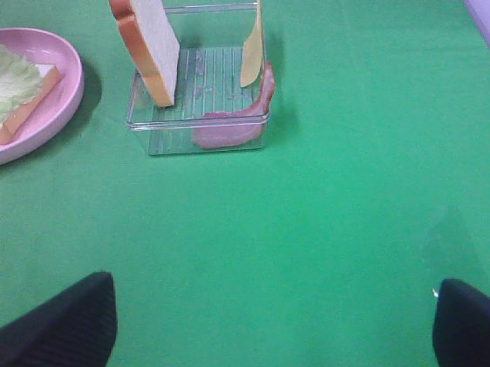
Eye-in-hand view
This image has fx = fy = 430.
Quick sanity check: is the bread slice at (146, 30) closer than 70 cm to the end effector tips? yes
